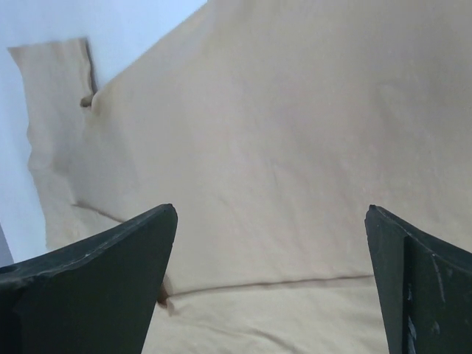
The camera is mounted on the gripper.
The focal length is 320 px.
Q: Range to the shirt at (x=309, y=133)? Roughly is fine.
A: 0.26 meters from the camera.
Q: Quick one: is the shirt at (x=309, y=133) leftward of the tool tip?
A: no
